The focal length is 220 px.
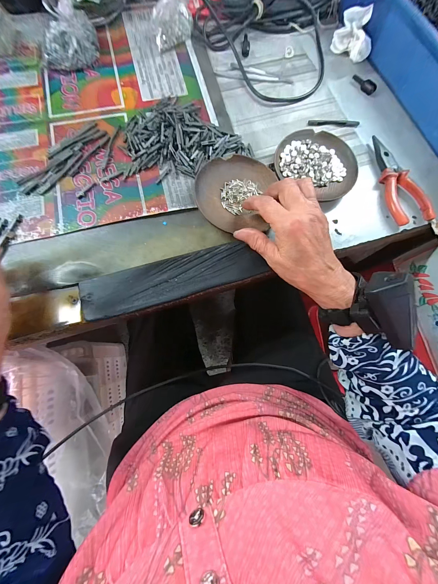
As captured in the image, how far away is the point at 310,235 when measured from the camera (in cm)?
21.9

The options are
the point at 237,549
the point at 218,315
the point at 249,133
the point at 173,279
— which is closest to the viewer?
the point at 237,549

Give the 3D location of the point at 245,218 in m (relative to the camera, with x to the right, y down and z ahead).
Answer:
(0.034, -0.095, 0.285)

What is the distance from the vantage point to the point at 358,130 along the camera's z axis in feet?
1.133

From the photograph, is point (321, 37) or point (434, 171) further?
point (321, 37)

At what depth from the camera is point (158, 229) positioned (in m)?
0.285

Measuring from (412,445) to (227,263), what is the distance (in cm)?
26.1

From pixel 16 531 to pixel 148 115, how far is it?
49.1 cm

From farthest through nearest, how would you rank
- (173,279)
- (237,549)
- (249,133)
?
(249,133) > (173,279) > (237,549)

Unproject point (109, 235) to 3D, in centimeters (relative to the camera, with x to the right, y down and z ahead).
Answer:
(-13.9, -7.1, 28.1)

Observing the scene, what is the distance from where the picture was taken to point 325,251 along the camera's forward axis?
0.735 feet

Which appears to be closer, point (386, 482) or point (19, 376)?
point (386, 482)

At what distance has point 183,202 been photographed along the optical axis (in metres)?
0.292

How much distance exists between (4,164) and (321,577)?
1.685ft

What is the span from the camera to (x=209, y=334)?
0.903 m

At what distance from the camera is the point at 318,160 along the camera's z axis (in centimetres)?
31.2

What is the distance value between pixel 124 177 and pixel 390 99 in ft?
1.456

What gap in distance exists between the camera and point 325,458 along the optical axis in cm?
19.6

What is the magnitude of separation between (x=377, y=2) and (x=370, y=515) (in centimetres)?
64.1

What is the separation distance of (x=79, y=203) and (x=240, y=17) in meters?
0.417

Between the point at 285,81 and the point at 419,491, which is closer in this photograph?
the point at 419,491

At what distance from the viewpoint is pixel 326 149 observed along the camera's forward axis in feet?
1.044

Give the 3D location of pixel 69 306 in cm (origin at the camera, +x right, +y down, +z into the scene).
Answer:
(-17.1, 1.7, 25.4)
